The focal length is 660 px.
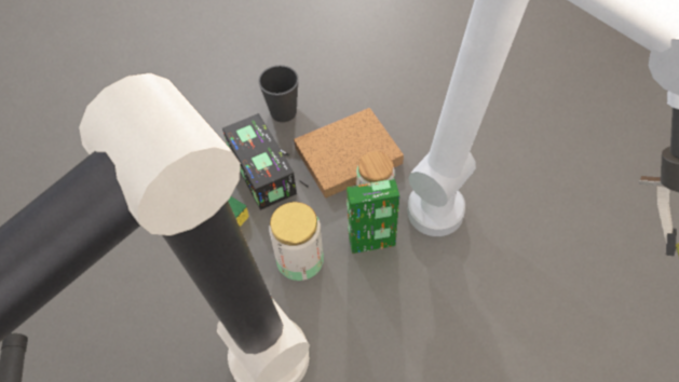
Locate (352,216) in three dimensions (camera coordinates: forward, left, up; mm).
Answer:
(1137, -22, -44)

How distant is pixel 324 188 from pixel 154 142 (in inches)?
29.59

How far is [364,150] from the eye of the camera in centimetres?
134.6

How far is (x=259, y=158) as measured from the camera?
1.29 m

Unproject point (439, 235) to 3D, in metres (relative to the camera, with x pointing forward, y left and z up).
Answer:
(1.260, -0.192, -0.086)

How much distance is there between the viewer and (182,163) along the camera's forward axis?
555mm

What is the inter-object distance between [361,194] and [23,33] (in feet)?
3.37

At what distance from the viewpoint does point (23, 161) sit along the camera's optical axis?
139.7cm

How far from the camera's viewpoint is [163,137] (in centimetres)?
56.0

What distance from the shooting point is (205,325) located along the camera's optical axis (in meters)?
1.18

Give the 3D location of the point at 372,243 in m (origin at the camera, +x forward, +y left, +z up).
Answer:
(1.231, -0.062, -0.098)

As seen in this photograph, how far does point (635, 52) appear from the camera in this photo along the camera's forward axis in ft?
4.99

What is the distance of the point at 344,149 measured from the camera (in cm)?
134.9

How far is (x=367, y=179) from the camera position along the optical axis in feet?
4.03

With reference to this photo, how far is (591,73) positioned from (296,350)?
93.8cm
